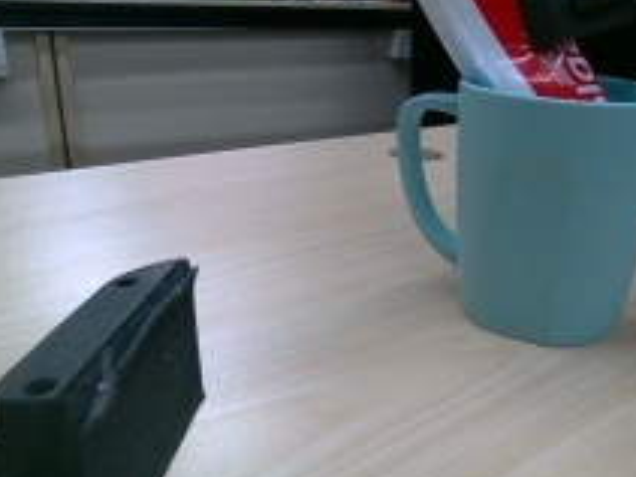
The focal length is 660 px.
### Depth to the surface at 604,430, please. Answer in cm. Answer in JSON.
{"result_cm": 20.9}

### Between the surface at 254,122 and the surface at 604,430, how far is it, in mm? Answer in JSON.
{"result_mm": 1524}

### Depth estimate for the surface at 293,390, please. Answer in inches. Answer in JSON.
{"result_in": 9.2}

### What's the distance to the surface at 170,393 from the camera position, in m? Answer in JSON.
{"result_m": 0.090}

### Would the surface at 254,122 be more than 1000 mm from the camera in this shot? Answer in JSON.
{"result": true}

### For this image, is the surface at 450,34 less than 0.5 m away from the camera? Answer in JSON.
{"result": true}

